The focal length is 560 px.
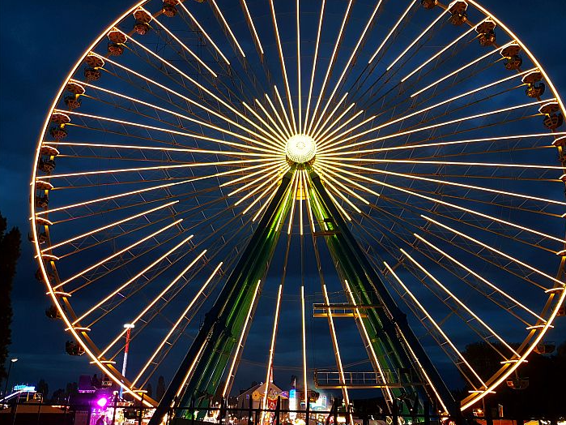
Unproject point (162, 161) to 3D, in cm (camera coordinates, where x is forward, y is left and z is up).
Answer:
(2117, 459, 192)

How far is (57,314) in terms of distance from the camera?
63.5 ft

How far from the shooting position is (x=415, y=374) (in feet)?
61.3

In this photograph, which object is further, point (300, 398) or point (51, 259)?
point (300, 398)

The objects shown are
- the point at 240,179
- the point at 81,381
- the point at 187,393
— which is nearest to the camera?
the point at 187,393

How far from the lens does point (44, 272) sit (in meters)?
19.5

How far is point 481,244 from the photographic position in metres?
20.3

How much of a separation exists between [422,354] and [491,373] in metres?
38.9

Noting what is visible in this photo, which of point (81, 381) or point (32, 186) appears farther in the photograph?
point (81, 381)

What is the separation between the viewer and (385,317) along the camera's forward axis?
19.8 m

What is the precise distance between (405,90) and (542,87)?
522cm

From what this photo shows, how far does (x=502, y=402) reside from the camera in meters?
51.0

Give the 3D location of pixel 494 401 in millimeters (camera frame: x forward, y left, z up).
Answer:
(51815, -19468, -17417)

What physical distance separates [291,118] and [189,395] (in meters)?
10.7

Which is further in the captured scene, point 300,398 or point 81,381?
point 81,381

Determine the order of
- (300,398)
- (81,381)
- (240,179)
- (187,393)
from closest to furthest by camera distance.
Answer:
(187,393) → (240,179) → (300,398) → (81,381)

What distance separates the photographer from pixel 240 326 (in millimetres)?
21679

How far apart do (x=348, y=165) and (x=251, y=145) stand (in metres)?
3.87

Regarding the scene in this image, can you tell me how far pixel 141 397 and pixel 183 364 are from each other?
6.76ft

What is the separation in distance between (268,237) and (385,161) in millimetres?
5250

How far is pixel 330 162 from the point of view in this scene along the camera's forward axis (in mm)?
21967

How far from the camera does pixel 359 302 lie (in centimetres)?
2121

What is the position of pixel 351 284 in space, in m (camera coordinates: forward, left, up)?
(21.14, -2.60, -2.71)
